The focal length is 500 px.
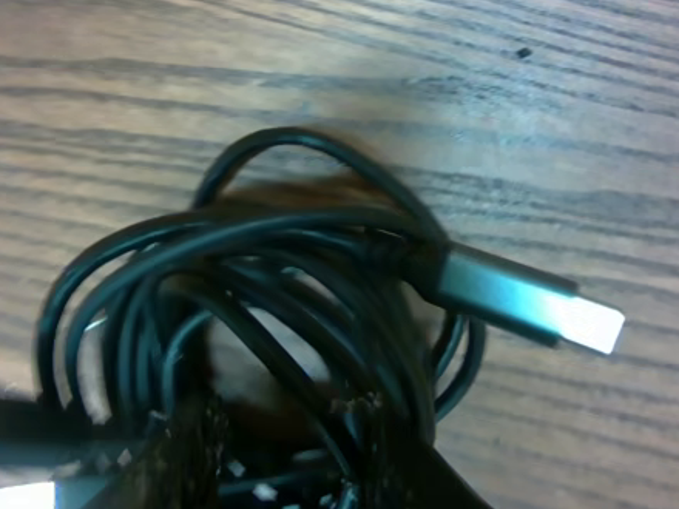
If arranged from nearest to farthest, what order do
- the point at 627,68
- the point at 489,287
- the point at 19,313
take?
the point at 489,287, the point at 627,68, the point at 19,313

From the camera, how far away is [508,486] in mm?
150

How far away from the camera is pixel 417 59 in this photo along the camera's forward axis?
0.135 m

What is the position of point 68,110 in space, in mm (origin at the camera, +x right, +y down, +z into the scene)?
(-82, -44, 143)

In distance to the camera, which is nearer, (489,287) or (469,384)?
(489,287)

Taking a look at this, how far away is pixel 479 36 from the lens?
0.435ft

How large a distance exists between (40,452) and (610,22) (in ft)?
0.563

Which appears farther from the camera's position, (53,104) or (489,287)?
(53,104)

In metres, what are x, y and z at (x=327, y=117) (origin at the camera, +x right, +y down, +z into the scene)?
(-0.003, -0.038, 0.138)

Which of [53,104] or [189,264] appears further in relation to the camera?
[53,104]

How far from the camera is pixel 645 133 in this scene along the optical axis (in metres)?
0.133

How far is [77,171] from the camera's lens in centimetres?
14.6

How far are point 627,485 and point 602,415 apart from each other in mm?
22

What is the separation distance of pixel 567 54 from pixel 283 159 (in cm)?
7.9

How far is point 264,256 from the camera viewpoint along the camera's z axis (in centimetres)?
12.4

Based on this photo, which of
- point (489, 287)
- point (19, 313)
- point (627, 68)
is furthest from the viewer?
point (19, 313)

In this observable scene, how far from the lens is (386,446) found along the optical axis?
0.256ft

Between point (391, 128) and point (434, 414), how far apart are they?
0.251 ft

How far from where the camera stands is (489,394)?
0.481ft

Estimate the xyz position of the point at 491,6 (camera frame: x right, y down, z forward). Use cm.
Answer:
(3.9, -6.4, 13.1)

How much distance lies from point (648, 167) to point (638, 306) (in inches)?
1.44

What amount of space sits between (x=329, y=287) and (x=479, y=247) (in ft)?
0.148

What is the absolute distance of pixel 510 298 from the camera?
0.108 m
